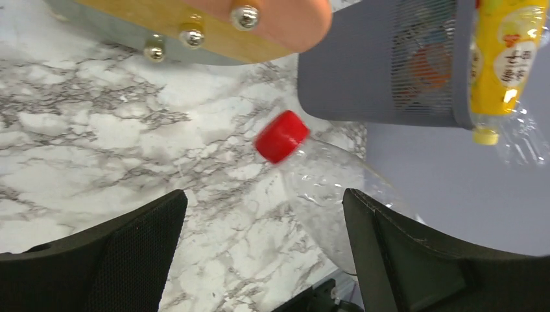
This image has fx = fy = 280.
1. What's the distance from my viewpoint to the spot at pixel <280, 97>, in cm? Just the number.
53.9
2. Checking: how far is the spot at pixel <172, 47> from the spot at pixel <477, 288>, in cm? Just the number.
33.8
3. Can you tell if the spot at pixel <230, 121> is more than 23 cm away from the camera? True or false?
True
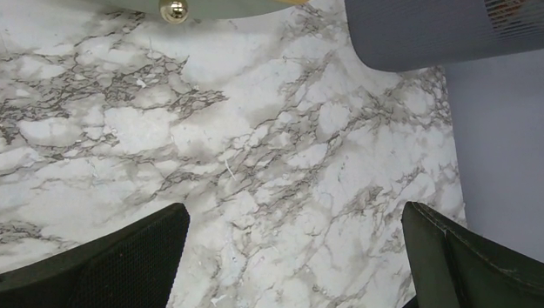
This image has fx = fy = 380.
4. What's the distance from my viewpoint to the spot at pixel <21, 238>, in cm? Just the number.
29.2
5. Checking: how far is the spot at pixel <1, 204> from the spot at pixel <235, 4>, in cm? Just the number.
23.7
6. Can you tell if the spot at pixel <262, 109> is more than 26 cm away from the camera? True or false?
True
